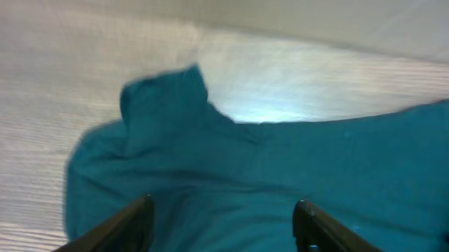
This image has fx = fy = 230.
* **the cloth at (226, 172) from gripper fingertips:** 281 millimetres
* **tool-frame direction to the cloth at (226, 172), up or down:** down
